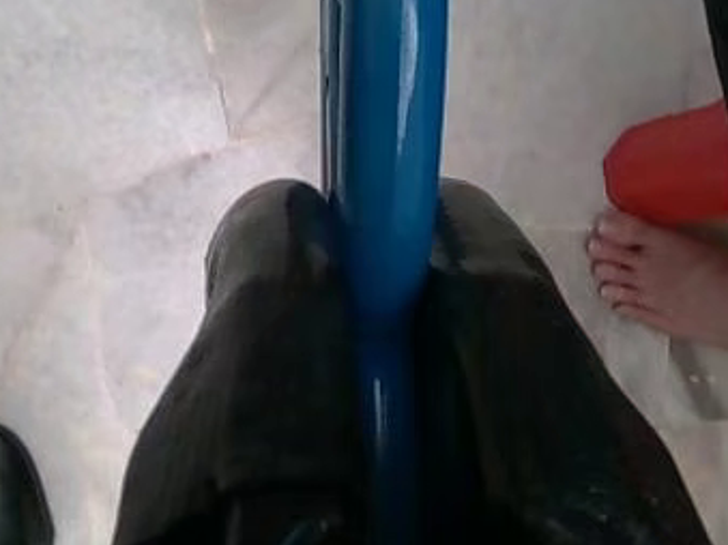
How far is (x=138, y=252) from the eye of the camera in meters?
0.65

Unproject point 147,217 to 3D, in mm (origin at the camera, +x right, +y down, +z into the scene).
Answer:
(-165, -42, 647)

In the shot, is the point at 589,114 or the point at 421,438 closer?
the point at 421,438

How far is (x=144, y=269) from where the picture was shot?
0.65 m

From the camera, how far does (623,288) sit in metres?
0.76

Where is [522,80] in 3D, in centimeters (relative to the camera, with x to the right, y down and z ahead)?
(13.1, -16.1, 74.5)

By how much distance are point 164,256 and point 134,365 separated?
86 mm

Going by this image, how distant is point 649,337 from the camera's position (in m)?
0.79

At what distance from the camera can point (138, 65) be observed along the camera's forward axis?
63.9 cm

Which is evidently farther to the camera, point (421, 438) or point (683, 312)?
point (683, 312)

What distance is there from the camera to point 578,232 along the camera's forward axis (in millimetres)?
761

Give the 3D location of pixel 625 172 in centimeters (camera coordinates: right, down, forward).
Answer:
(21.4, -8.3, 74.7)

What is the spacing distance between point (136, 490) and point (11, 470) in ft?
1.98

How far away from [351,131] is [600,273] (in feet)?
2.35

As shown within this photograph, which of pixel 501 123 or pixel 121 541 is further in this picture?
pixel 501 123

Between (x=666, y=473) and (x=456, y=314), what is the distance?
0.02 metres

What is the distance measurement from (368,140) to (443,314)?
0.61 inches

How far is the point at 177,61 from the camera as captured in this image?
64.8 cm

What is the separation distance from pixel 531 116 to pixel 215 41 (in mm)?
271

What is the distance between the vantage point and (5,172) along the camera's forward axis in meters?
0.61

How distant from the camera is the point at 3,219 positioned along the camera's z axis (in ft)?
2.00
